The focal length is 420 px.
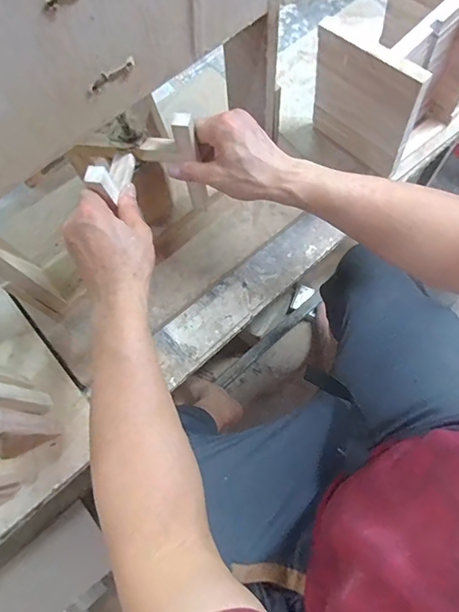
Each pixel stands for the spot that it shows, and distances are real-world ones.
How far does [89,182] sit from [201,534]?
13.16 inches

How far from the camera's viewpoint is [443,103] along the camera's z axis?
0.613 metres

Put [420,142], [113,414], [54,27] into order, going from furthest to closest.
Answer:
[420,142]
[113,414]
[54,27]

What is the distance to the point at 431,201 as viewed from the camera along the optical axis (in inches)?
16.36

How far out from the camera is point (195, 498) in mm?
350

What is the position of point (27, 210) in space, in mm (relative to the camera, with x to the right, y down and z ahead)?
(-310, -146, 656)

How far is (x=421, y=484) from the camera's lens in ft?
0.970

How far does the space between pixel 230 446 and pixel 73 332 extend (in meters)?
0.268

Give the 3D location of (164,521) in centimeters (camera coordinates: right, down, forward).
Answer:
(-5.0, 16.4, 32.3)

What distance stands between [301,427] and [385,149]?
40.1 centimetres

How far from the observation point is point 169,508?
0.330 metres

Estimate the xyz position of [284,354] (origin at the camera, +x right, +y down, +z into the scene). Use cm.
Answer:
(15.9, 14.1, 122.4)

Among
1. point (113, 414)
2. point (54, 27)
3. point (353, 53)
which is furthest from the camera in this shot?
point (353, 53)

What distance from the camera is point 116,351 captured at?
38.0cm

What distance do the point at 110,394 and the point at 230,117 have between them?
29.8cm

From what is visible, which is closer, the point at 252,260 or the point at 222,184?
the point at 222,184

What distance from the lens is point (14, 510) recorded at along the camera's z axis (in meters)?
0.528

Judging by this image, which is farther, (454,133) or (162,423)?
(454,133)

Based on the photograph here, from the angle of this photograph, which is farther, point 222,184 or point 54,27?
point 222,184

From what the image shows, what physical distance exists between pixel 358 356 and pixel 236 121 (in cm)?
37.0

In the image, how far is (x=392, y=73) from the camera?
482 millimetres

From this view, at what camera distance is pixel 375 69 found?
49.7cm

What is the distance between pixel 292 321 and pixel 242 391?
0.801 ft
